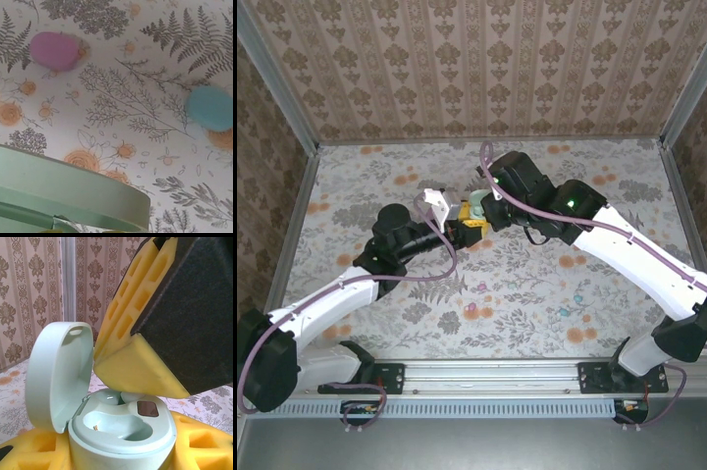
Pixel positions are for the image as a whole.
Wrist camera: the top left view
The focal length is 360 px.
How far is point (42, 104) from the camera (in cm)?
43.0
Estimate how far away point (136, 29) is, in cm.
46.2
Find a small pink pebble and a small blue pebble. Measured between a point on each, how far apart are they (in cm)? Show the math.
Small pink pebble: pixel (55, 50), depth ≈ 42.7 cm
Small blue pebble: pixel (213, 108), depth ≈ 39.5 cm
Difference across the image ≈ 19.0 cm
Depth difference = 42.7 - 39.5 = 3.2 cm
Total distance = √(difference across the image² + depth difference²) = √(19.0² + 3.2²) = 19.3 cm
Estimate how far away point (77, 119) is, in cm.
42.2
